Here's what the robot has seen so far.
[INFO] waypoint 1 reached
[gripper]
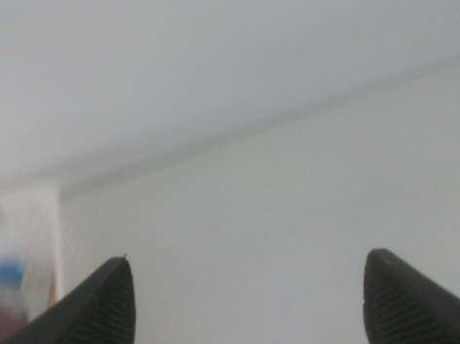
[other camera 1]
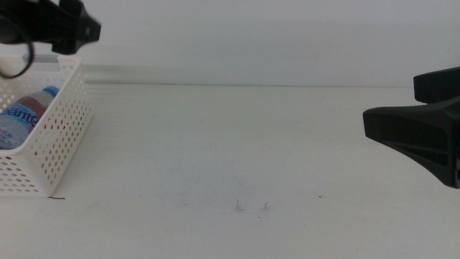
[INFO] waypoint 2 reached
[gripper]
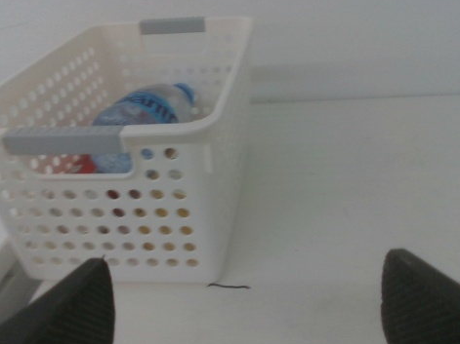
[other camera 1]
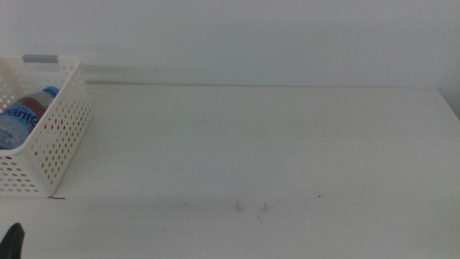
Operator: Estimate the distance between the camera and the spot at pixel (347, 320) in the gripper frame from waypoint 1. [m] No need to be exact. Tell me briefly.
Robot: About 0.43m.
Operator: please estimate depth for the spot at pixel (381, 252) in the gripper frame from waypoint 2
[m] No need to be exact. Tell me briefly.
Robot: 0.36m, roughly.
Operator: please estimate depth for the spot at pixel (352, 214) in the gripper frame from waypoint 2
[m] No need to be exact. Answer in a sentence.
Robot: I'd say 0.41m.
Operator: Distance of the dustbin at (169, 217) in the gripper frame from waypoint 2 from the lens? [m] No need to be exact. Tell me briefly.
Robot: About 0.29m from the camera.
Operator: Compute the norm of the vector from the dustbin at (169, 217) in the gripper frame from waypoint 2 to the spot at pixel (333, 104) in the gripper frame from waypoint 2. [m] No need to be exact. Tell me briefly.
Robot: roughly 0.39m
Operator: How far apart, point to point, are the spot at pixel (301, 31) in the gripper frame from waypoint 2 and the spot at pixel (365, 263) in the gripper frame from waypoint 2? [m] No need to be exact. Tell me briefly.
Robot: Roughly 0.33m in a straight line.
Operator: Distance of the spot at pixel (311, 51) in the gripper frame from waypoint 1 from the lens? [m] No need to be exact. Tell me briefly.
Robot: Looks like 0.50m.
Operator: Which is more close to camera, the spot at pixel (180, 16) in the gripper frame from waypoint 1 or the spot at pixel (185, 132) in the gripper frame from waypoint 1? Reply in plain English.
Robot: the spot at pixel (180, 16) in the gripper frame from waypoint 1
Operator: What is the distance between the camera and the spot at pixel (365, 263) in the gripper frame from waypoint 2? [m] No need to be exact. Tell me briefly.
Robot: 0.35m, roughly.
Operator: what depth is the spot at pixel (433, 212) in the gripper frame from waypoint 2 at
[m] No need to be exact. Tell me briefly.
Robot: 0.40m, roughly.
